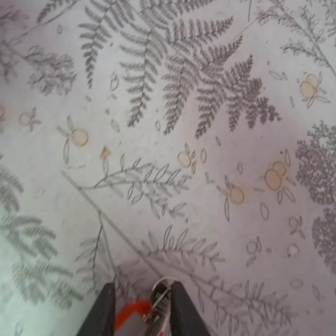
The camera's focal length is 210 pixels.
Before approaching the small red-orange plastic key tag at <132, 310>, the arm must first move 0.4 centimeters left and 1.2 centimeters down.
